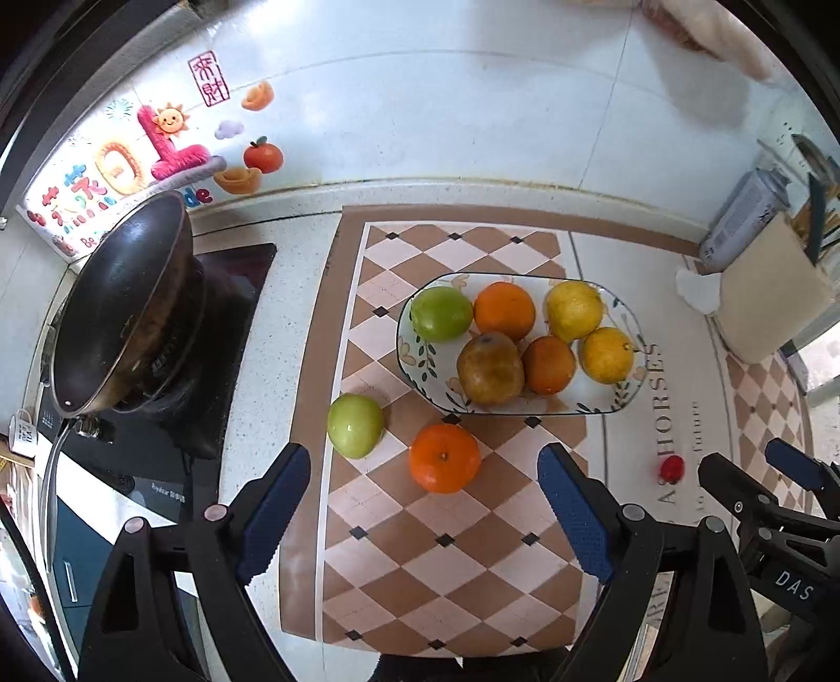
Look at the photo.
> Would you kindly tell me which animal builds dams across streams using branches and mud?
Beavers build dams across streams using branches and mud.
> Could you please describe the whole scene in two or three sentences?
This is a kitchen counter covered with a brown and cream diamond-patterned mat, where a plate holds several pieces of fruit and a few more items lie nearby. A dark pan sits on a black cooktop to the left, and colourful stickers decorate the pale wall behind it. Dark gripper fingers with blue pads reach in from the bottom of the picture.
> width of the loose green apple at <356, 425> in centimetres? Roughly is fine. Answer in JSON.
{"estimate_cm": 5}
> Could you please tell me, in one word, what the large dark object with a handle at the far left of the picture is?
Pan
